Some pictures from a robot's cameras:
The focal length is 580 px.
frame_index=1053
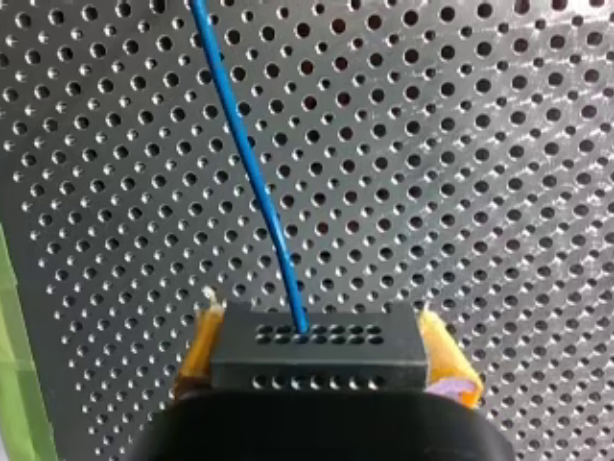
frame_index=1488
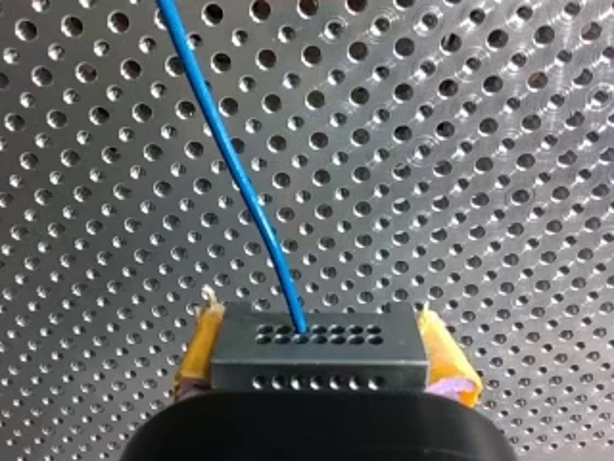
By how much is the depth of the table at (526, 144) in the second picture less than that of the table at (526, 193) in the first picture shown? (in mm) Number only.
75
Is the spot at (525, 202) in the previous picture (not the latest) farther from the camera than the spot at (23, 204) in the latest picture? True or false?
True
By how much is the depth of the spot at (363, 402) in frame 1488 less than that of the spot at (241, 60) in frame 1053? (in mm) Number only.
254
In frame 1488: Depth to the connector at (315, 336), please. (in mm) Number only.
110
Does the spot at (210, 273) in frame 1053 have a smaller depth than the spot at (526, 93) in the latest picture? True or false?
False
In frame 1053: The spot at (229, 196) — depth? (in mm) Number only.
369
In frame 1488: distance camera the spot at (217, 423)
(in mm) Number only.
80
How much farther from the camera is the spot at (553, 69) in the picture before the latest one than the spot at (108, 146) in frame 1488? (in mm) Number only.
49
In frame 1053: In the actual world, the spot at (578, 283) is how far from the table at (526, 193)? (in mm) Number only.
73
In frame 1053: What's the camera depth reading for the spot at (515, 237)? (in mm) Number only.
367
